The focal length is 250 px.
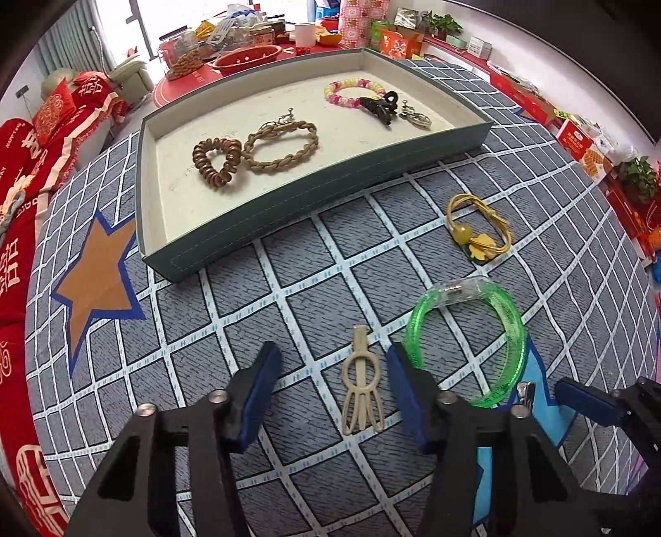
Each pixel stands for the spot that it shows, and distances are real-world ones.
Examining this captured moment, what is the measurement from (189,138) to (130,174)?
76mm

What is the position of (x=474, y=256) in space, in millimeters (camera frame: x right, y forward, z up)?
(89, 143, 17)

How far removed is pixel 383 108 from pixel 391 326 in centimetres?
18.4

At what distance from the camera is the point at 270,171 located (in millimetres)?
169

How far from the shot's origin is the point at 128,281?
139mm

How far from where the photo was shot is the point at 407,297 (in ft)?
0.448

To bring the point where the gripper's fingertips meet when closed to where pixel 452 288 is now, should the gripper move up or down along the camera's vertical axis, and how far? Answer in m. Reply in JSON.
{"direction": "up", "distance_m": 0.032}

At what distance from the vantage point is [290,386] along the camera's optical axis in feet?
0.387

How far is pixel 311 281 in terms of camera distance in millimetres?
140

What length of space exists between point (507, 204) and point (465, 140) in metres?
0.064

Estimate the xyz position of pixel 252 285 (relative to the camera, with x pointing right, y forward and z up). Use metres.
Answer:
(-0.045, 0.138, -0.002)

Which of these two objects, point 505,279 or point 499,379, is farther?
point 505,279

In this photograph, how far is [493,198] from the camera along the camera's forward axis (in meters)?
0.169

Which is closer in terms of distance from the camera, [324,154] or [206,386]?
[206,386]

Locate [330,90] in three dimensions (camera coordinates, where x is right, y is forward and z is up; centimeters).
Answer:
(-0.3, 21.0, 19.9)

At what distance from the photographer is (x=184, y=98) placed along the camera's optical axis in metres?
0.186

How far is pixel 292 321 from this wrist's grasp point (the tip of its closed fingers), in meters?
0.026

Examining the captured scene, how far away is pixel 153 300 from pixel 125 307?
27 mm

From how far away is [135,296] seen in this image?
0.441 ft

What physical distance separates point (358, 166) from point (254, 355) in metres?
0.121

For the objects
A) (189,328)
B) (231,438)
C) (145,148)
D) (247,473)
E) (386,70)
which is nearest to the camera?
(231,438)

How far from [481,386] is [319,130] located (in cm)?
22.1

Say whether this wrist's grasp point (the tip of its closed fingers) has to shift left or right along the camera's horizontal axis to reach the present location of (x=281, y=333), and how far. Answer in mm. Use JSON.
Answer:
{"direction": "left", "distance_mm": 27}

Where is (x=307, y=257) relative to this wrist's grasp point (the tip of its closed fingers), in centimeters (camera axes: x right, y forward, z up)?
(-1.4, 1.5, 4.9)

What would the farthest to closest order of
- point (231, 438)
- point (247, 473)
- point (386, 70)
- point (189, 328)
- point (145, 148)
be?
1. point (386, 70)
2. point (145, 148)
3. point (189, 328)
4. point (247, 473)
5. point (231, 438)

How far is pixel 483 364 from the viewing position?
0.398 feet

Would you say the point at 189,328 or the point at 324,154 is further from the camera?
the point at 324,154
